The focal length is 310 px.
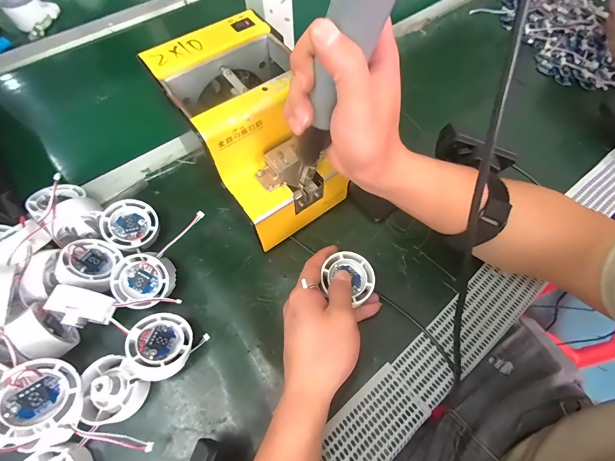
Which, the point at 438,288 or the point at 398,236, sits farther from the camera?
the point at 398,236

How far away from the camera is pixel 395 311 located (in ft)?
1.03

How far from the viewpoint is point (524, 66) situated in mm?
508

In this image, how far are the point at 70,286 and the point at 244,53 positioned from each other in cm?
27.8

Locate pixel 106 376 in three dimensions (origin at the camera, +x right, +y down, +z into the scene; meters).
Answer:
(-0.177, 0.129, 0.284)

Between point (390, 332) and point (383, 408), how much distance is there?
0.07 metres

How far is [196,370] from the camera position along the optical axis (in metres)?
0.30

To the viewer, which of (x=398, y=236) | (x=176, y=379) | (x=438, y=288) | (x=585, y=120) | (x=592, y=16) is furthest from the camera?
(x=592, y=16)

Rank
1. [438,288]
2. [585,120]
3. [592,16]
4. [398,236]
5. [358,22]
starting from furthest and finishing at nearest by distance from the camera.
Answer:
[592,16]
[585,120]
[398,236]
[438,288]
[358,22]

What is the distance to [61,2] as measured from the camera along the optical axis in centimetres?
65.1

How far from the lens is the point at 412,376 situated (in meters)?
0.29

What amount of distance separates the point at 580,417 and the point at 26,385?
467 mm

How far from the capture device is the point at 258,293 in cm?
33.7

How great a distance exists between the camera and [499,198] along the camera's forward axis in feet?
0.84

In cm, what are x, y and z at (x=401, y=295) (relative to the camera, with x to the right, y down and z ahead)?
(10.3, 7.0, 33.4)

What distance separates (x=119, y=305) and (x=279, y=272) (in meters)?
0.16

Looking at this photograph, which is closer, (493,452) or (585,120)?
(493,452)

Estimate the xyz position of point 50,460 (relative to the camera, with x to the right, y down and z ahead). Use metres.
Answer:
(-0.214, 0.192, 0.272)

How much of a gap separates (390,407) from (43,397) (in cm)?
28.4

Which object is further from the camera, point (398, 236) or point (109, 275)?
point (398, 236)

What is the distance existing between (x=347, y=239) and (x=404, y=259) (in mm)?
70

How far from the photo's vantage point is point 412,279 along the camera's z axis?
340mm

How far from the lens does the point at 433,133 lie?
43.6 centimetres
